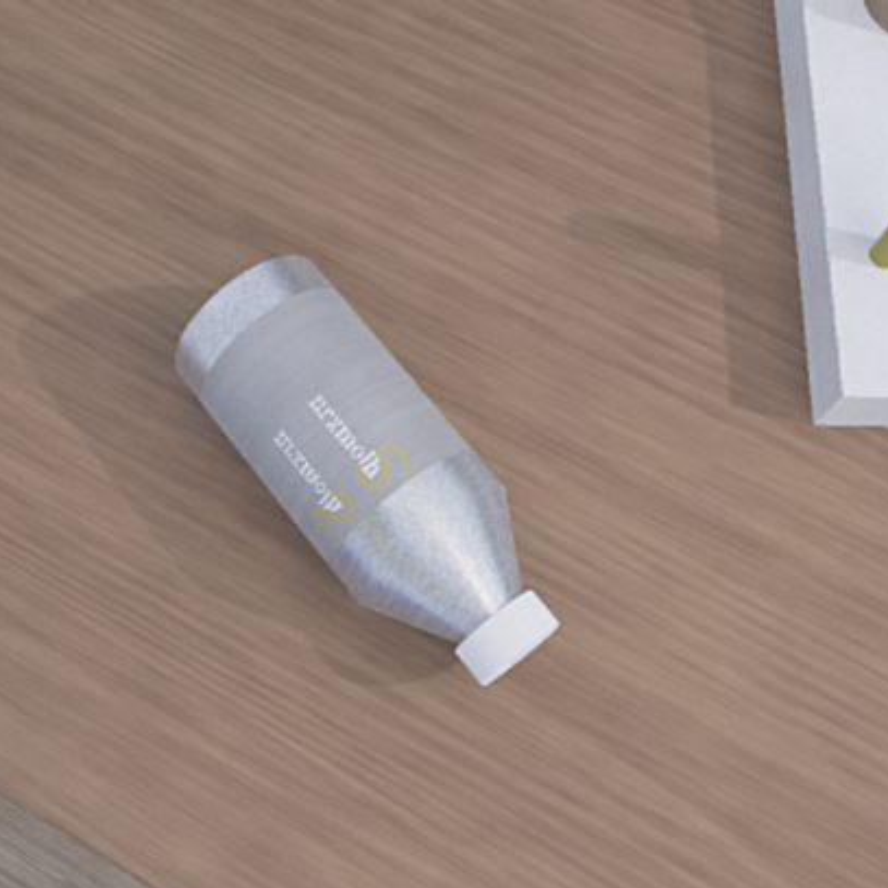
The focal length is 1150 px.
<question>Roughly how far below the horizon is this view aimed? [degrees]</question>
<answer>69°.</answer>
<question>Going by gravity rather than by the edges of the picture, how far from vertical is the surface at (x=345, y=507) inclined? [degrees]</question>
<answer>52°.</answer>
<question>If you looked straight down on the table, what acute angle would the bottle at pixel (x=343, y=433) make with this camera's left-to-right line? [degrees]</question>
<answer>51°.</answer>
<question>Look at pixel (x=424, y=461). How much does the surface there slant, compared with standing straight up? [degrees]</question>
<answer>72°.</answer>
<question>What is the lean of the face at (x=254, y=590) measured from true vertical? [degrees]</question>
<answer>90°.</answer>
